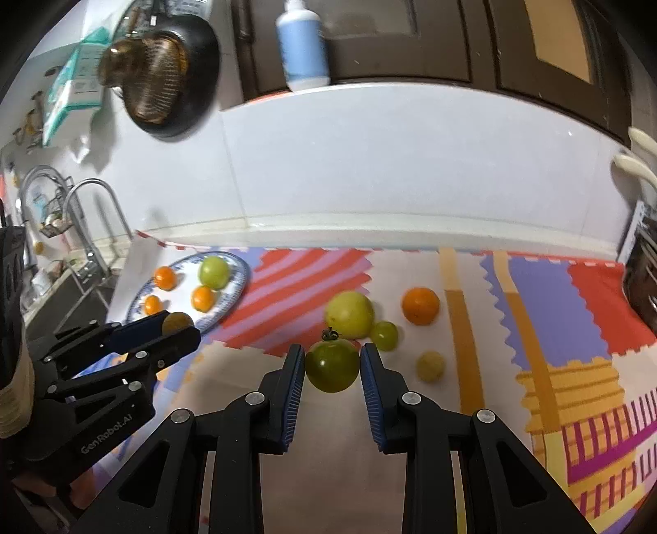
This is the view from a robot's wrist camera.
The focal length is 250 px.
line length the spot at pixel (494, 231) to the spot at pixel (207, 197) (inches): 18.5
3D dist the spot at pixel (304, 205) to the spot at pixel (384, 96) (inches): 7.8
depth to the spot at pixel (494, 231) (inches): 12.3
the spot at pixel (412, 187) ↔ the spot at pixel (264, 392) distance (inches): 12.5
